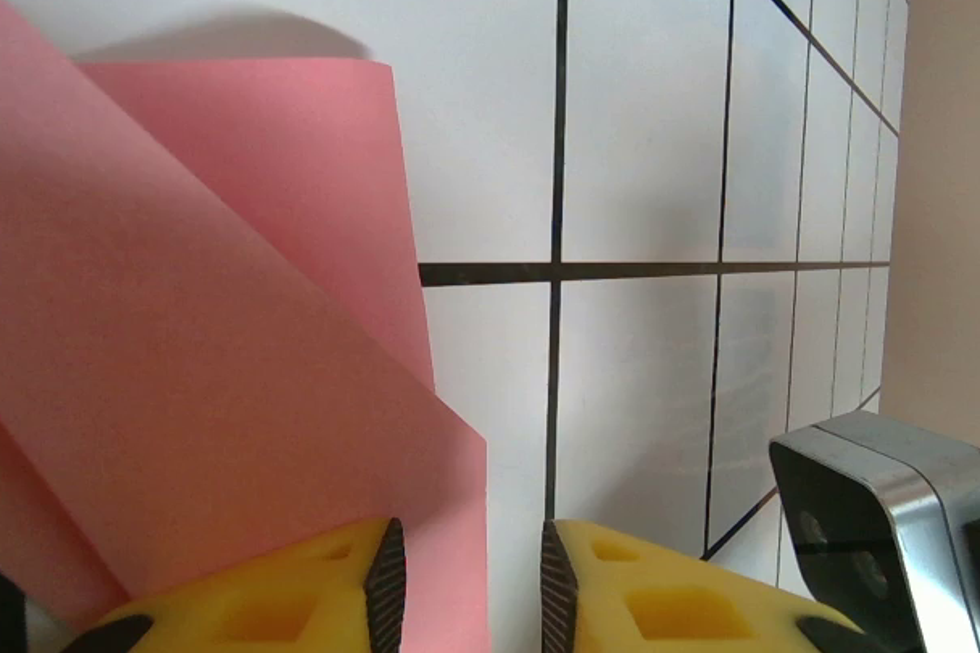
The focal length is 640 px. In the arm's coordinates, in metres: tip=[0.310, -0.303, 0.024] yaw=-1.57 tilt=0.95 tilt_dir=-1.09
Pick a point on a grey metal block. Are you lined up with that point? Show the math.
Grey metal block: pixel (869, 537)
Going straight down, the gripper lands at: (408, 524)
Offset right in the image ≈ 0.074 m
Offset up in the image ≈ -0.013 m
Image right, in the arm's axes = (cos(yaw), sin(yaw)) = (cos(-1.57), sin(-1.57)) = (0.001, -1.000)
Image up, in the arm's axes = (-sin(yaw), cos(yaw)) = (1.000, 0.001)
Move = offset right × image right + offset up × image up = 0.074 × (0.001, -1.000) + (-0.013) × (1.000, 0.001) = (-0.013, -0.074) m
Goal = tip + move = (0.310, -0.303) + (-0.013, -0.074) = (0.297, -0.377) m
Length of the move = √((-0.013)² + (-0.074)²) = 0.075 m
Lined up (within 0.02 m)? 0.075 ≥ 0.02, so no
